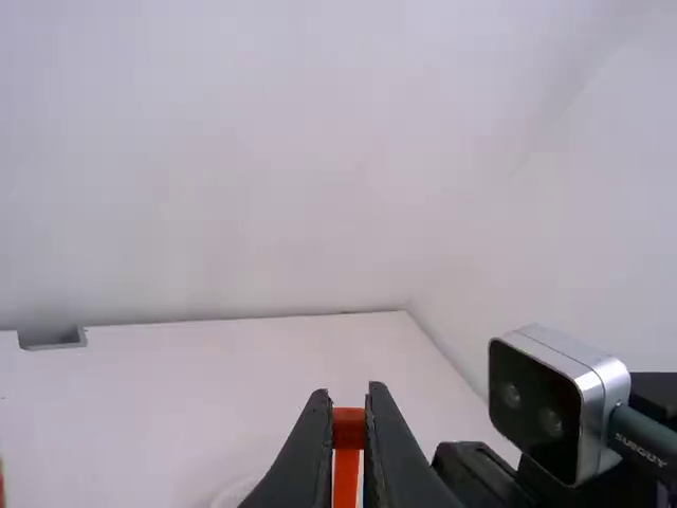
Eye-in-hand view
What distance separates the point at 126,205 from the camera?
46.1 cm
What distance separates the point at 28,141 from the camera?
36.4 cm
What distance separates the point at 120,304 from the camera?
54.7 cm
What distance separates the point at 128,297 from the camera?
54.9 cm
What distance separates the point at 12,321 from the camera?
47.2 cm
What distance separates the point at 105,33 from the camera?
34.4 cm
